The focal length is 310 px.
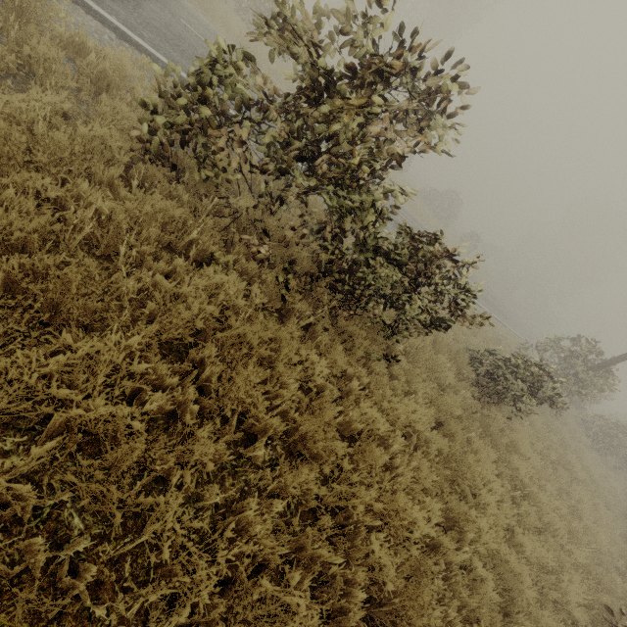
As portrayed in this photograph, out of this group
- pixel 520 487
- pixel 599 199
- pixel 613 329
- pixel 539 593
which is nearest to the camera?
pixel 539 593

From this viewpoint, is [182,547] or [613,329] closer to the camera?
[182,547]

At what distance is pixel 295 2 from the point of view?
3.53m

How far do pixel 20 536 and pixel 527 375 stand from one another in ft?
30.0

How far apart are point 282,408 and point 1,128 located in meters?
3.46

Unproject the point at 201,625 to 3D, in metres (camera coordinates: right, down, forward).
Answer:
(-0.77, 2.14, 2.15)

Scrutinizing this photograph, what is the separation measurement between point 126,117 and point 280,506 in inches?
208

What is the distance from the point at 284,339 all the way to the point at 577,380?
15.3 metres

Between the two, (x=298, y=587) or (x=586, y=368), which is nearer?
(x=298, y=587)

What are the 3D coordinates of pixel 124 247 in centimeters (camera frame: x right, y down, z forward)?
(-198, -69, 329)

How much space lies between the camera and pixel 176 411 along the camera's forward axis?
115 inches

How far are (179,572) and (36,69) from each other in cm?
534

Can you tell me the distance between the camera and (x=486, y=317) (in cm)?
461

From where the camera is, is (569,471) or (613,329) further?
(613,329)

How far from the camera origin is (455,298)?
15.0 feet

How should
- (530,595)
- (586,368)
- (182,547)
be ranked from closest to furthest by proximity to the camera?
(182,547) < (530,595) < (586,368)

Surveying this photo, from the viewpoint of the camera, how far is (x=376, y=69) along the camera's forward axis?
10.3 feet

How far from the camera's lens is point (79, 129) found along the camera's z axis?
3520 millimetres

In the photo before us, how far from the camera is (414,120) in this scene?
4.33 m

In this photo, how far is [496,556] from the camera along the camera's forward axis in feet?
14.9

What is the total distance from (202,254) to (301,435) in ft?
8.77

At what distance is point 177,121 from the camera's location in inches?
137
